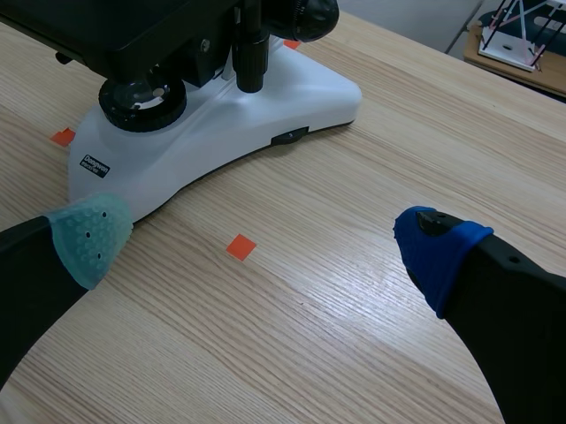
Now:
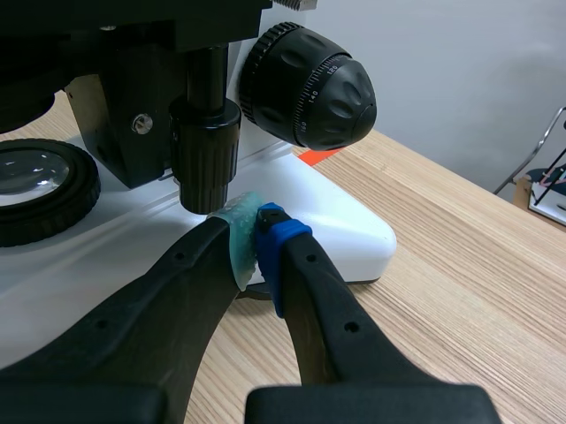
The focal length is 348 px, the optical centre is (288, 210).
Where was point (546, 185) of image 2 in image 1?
[493, 28]
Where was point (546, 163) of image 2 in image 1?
[495, 6]
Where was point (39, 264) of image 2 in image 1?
[175, 136]
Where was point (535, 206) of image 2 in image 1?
[483, 50]
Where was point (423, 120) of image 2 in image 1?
out of view
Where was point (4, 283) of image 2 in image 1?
[164, 148]
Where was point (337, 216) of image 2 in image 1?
[322, 83]
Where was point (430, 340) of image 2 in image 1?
[389, 151]
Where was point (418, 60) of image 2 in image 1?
out of view
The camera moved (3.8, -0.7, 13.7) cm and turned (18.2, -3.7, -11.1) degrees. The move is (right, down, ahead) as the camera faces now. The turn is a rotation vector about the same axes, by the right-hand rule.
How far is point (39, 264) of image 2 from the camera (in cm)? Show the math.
In image 1: (175, 136)
Lens distortion: small
Without the rotation = (175, 136) rotated by (-18.2, 3.7, 11.1) degrees = (207, 230)
Shift in x = 207 - 39 = 168 px
Pixels from centre = 207 - 288 = -81 px
Depth = (focal length * move right - pixels from centre * move ahead) / shift = (348 * 3.8 - (-81) * 13.7) / 168 = (1322.4 - (-1109.7)) / 168 = 2432.1 / 168 = 14.5 cm
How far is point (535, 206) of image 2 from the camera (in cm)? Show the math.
In image 1: (483, 50)
Lens distortion: small
Without the rotation = (483, 50) rotated by (-18.2, 3.7, 11.1) degrees = (514, 206)
Shift in x = 514 - 535 = -21 px
Pixels from centre = 514 - 288 = 226 px
Depth = (focal length * move right - pixels from centre * move ahead) / shift = (348 * 3.8 - 226 * 13.7) / (-21) = (1322.4 - 3096.2) / (-21) = -1773.8 / (-21) = 84.5 cm
